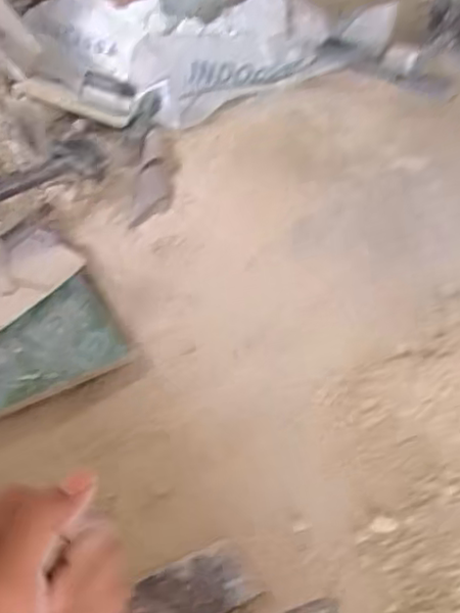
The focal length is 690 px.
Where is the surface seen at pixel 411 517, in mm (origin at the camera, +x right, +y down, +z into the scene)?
(186, 223, 747)

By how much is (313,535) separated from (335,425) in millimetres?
159

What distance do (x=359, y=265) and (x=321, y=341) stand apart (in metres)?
0.19

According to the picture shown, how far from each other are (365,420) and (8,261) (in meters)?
0.51

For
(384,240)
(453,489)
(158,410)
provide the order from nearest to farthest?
(453,489) → (158,410) → (384,240)

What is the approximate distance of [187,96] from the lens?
1.41 meters

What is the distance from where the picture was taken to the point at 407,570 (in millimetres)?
709

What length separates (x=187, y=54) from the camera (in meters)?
1.39

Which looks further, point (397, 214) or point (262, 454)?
point (397, 214)

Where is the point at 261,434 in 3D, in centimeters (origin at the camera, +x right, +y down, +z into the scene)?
(3.4, 15.5, 83.4)

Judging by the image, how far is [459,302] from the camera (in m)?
1.03

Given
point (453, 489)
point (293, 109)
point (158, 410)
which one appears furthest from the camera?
point (293, 109)

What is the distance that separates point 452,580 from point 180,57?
3.518 ft

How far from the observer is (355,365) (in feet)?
3.01

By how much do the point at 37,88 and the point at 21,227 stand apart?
47.9cm

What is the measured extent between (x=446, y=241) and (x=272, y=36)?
2.153 ft

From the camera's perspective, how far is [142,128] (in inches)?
51.60

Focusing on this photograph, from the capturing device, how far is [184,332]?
3.122 feet

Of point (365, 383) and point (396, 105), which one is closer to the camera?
point (365, 383)

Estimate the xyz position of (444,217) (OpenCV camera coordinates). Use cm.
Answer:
(33.5, -14.1, 118.0)

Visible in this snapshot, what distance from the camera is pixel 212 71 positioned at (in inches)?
56.02

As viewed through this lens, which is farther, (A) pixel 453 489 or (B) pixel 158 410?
(B) pixel 158 410

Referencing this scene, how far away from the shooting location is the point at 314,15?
161.1 centimetres
